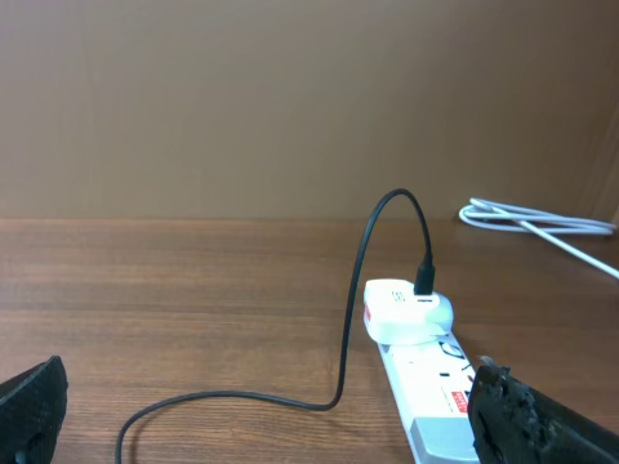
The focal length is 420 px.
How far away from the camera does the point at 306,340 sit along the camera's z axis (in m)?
0.39

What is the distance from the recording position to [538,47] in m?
0.58

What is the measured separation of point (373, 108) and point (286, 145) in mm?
130

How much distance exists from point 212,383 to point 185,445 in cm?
5.9

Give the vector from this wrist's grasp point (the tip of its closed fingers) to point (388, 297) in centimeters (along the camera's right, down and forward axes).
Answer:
(7.5, 2.0, 26.7)

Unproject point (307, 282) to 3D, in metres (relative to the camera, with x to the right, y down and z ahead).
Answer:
(-0.003, 0.059, 0.485)

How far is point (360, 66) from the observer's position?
1.851 feet

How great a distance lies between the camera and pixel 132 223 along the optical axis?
0.60 meters

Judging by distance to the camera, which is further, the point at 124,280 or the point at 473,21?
the point at 473,21

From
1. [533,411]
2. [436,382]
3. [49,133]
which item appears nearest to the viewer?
[533,411]

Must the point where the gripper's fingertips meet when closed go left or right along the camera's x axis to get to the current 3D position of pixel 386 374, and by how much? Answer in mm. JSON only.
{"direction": "right", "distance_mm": 73}

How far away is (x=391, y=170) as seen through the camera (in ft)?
2.08

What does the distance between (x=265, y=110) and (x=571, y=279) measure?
439 mm

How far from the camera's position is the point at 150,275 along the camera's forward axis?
0.48 metres

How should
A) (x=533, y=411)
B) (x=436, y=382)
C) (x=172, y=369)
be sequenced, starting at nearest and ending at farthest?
(x=533, y=411) < (x=436, y=382) < (x=172, y=369)

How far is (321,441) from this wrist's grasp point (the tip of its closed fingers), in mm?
232

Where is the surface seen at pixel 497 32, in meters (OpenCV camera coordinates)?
(0.243, -0.260, 0.567)

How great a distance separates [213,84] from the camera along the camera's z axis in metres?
0.55

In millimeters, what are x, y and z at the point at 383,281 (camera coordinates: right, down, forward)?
(66, 45, 386)

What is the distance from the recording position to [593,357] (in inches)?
15.85

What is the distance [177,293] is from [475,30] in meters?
0.50

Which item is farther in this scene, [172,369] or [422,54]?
[422,54]

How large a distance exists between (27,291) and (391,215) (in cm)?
50.4

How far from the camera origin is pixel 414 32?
21.82 inches

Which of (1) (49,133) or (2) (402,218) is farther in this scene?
(2) (402,218)

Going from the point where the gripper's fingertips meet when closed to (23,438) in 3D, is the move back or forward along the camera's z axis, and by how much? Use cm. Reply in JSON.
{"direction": "back", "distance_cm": 2.0}

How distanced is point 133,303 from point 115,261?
10.4 cm
